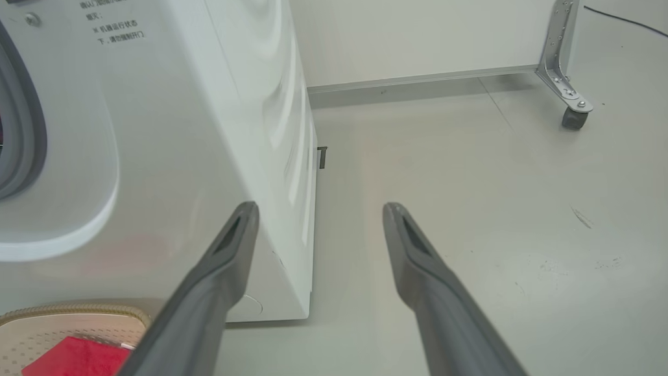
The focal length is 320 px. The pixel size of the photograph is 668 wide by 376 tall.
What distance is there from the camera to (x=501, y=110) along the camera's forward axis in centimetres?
81.5

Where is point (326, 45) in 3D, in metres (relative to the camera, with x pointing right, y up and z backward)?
(-0.020, 0.332, -0.754)

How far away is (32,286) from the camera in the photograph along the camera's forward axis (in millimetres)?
356

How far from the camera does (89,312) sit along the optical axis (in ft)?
1.164

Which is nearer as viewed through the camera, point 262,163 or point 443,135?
point 262,163

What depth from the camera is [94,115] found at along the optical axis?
0.227 metres

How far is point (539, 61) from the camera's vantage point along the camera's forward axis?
79.0cm

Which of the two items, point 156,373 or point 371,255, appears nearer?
point 156,373

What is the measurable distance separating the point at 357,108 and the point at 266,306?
64.5 cm

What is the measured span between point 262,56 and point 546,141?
641 mm

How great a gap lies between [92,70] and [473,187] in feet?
2.044

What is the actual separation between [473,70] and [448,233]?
45.3cm

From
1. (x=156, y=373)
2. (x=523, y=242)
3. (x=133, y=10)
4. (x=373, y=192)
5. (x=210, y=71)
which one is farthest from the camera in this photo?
(x=373, y=192)

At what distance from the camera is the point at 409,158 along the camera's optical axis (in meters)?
0.725

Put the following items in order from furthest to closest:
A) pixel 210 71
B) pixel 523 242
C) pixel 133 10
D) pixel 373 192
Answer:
pixel 373 192
pixel 523 242
pixel 210 71
pixel 133 10

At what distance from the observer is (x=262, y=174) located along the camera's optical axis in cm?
30.7

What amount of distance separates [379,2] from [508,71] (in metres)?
0.359

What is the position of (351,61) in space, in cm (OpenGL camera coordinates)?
(4.0, 30.3, -78.2)

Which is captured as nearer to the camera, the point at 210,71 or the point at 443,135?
the point at 210,71

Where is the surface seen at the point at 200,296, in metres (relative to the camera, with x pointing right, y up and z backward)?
(-0.031, -0.025, -0.069)

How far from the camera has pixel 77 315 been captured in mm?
355

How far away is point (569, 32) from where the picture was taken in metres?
0.747

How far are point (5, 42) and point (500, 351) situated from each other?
311 mm
